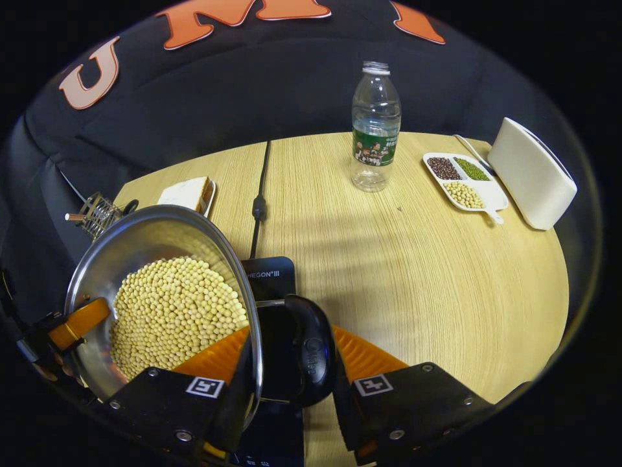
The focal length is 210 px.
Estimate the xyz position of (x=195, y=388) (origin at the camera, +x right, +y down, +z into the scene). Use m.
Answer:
(-0.042, 0.067, 0.052)

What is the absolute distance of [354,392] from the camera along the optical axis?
61mm

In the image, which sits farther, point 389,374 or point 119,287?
point 119,287

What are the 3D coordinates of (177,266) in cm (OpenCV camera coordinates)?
(-14.0, 3.8, 19.2)

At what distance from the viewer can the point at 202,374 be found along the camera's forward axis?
0.223 ft

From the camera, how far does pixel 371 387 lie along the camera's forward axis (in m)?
0.061

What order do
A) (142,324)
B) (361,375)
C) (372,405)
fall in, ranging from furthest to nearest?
(142,324)
(361,375)
(372,405)

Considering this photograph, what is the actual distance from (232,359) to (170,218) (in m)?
0.147

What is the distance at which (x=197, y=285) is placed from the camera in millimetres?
182

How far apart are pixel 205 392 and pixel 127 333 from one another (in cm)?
20.7

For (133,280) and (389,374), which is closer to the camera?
(389,374)

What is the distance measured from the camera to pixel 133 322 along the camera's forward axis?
0.156 metres

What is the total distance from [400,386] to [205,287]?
187 millimetres

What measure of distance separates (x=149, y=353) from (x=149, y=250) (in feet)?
0.441

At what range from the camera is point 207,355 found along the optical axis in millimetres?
85

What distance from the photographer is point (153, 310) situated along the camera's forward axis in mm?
161

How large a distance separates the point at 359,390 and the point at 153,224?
0.726 ft

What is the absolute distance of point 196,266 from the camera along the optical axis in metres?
0.191

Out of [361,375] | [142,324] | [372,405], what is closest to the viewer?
[372,405]

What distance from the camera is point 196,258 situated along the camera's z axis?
7.63 inches

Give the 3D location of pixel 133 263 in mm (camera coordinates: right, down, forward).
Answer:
(-211, 34, 187)

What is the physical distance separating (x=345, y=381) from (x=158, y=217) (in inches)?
8.10
